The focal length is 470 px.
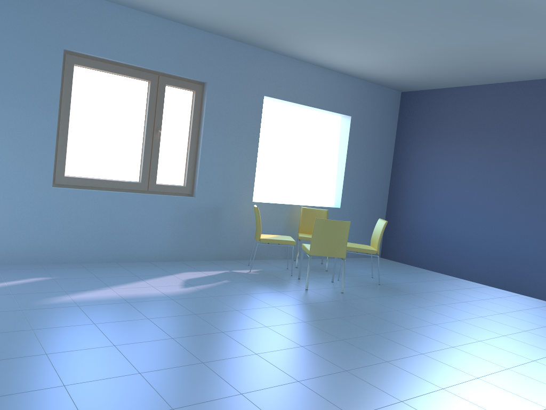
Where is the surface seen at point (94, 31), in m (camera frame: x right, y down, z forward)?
(-1.67, -1.61, 4.40)

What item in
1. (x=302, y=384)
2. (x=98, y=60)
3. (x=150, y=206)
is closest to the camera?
(x=302, y=384)

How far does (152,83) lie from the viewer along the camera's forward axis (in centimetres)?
485

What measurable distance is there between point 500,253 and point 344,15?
11.4ft

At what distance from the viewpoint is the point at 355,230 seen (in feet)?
22.3

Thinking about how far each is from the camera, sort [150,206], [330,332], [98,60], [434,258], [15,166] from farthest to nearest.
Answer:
[434,258] > [150,206] > [98,60] > [15,166] > [330,332]

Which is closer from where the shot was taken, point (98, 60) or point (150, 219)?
point (98, 60)

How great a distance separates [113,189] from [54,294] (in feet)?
4.95

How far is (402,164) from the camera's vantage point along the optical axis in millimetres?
6956

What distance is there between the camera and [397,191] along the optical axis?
7004 millimetres

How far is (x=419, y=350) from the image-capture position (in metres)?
3.16

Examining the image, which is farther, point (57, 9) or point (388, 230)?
point (388, 230)

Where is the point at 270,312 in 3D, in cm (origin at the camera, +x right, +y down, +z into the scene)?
(-2, 83, 366)

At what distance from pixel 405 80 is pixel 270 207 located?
2.50 m

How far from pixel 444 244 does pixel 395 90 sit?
7.72ft

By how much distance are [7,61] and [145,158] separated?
4.87 feet

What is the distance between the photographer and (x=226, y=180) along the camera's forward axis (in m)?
5.43

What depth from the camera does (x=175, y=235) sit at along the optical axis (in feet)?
16.9

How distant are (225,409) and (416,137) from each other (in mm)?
5545

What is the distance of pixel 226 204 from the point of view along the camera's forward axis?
5.47 meters

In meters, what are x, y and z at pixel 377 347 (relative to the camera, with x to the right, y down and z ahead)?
(0.69, 0.94, 3.13)

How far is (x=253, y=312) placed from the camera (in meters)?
3.61

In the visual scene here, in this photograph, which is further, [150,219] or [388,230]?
[388,230]
